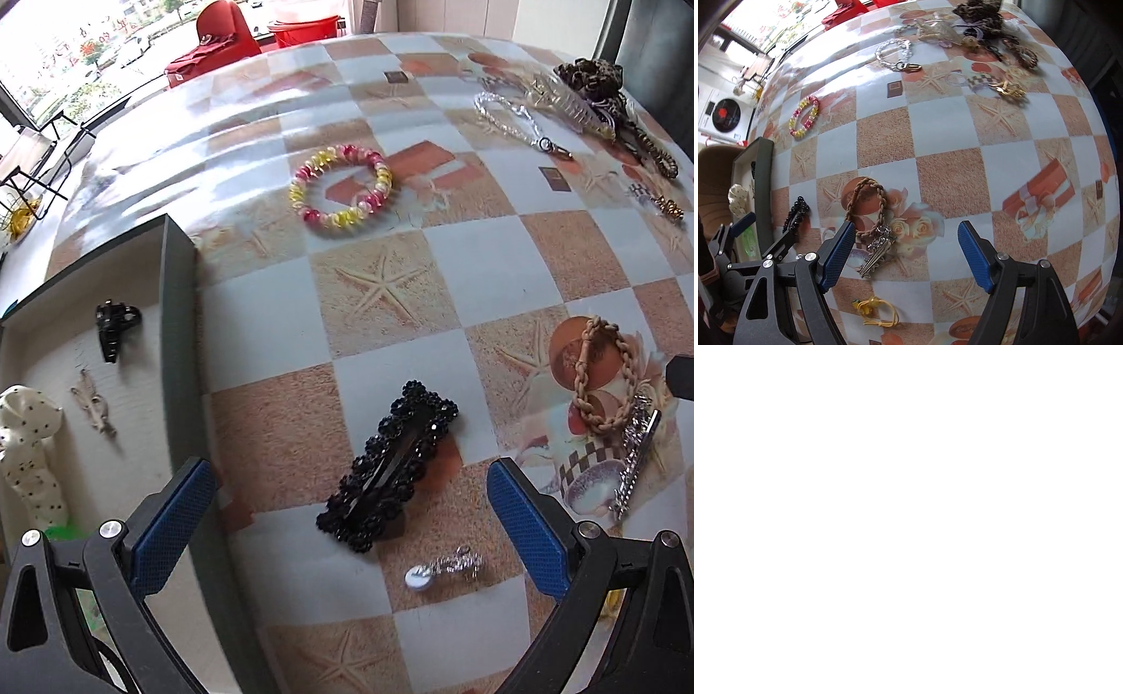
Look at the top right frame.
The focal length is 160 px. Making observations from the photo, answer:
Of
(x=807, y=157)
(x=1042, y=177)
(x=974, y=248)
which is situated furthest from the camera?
(x=807, y=157)

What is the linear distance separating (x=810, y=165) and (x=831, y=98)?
108mm

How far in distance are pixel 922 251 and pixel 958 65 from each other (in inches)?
8.84

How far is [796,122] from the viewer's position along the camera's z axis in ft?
0.730

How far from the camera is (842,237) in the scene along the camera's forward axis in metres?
0.092

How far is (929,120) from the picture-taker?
0.539 ft

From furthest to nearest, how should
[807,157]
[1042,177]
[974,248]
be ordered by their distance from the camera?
[807,157] > [1042,177] > [974,248]

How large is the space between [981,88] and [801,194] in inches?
10.78

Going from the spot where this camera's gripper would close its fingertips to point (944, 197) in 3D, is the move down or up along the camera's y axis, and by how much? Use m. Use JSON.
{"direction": "up", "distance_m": 0.020}

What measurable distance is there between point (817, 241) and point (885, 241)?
0.102 metres

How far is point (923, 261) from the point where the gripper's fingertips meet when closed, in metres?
0.050

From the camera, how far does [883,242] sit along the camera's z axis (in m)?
0.156

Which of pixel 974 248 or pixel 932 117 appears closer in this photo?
pixel 974 248

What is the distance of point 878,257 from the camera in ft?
0.502

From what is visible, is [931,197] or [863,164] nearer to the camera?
[931,197]

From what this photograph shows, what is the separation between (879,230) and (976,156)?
0.121 meters

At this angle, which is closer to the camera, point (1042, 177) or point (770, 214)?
point (1042, 177)

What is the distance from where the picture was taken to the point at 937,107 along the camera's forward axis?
0.537 feet

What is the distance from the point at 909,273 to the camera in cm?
15.0

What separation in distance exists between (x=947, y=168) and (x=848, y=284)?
0.587 feet

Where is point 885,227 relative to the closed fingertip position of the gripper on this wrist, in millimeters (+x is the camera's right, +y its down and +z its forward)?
(-22, 9, 29)

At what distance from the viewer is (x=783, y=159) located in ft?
0.723

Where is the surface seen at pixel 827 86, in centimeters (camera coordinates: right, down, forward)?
(-13.1, -15.8, 21.5)

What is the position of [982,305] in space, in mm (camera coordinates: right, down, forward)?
(82, 135, 124)

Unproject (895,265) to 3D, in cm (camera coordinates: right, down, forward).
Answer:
(-1.2, 8.8, 15.4)

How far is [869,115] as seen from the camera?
0.184 metres

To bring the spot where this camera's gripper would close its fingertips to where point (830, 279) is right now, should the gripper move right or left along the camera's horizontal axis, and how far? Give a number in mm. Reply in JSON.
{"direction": "left", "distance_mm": 40}
